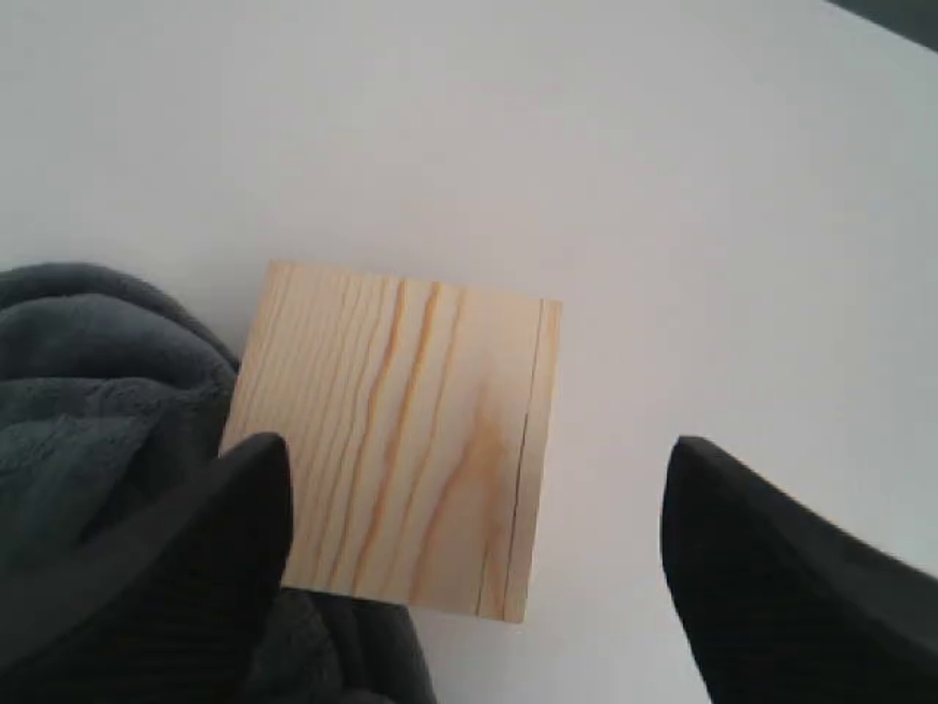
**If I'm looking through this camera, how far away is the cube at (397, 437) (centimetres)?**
Estimated at 16.5 centimetres.

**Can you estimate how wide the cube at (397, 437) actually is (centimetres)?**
Just about 7.3 centimetres.

